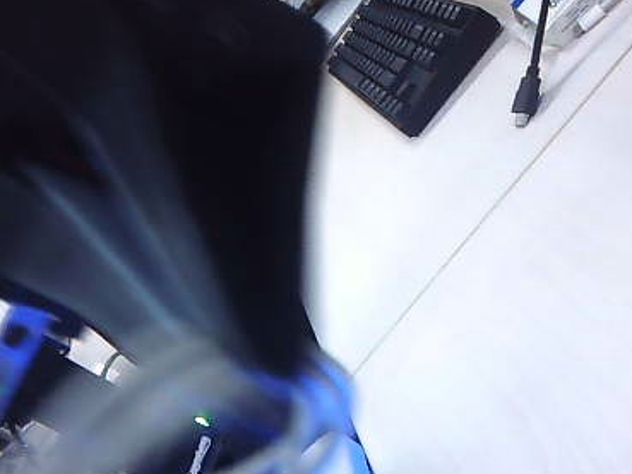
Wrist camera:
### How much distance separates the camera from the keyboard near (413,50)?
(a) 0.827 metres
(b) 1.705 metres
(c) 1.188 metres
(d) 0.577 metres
a

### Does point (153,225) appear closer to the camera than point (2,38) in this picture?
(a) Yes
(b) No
a

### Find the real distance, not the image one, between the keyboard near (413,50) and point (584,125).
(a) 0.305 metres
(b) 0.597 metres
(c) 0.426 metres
a

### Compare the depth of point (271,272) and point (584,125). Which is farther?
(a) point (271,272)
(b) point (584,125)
b

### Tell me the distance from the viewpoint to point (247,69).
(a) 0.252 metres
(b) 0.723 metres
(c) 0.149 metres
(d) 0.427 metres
c

